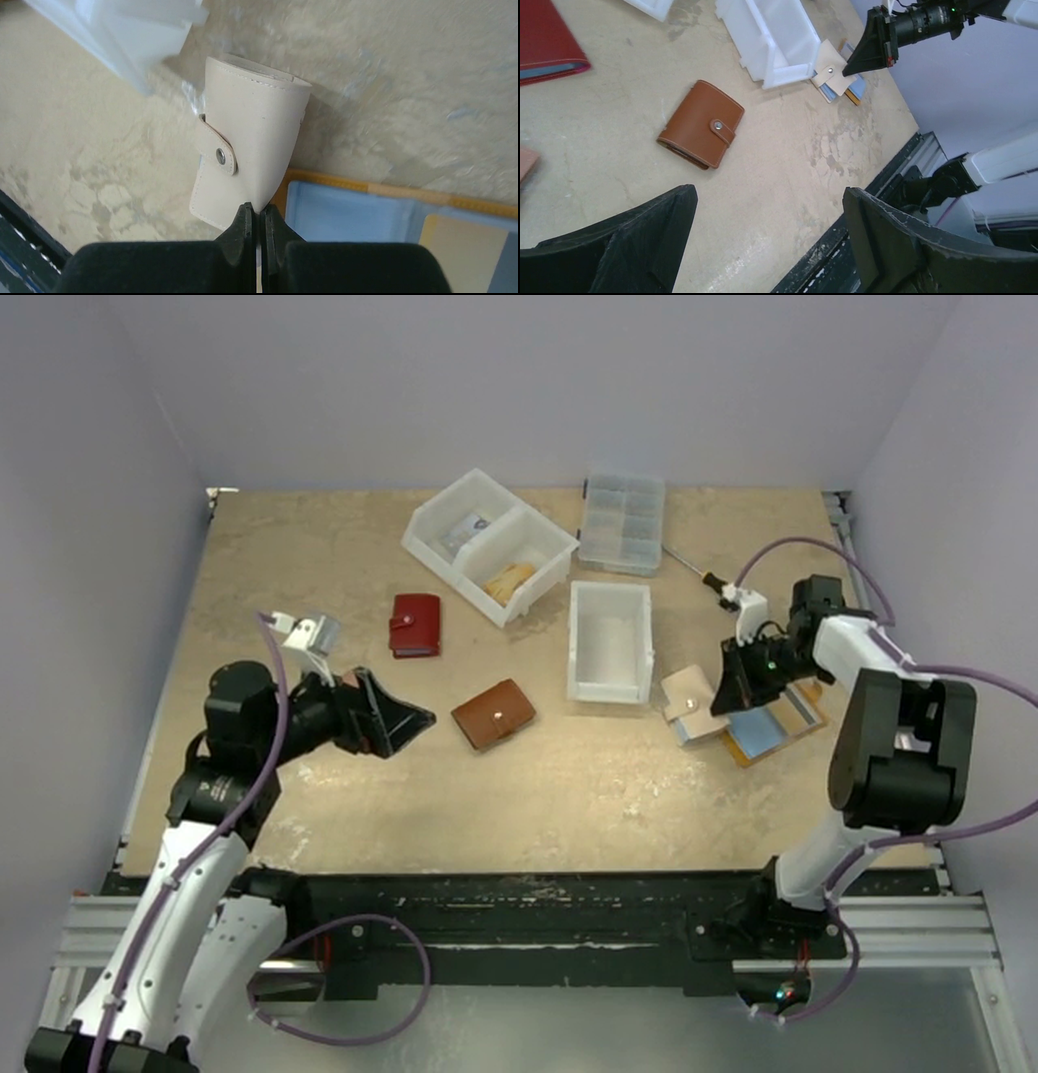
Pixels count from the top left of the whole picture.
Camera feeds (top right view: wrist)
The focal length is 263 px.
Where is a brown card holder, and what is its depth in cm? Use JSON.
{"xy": [701, 123], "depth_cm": 33.2}
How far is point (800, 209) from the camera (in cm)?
41.1
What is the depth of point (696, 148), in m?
0.317
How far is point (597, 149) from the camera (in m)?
0.275
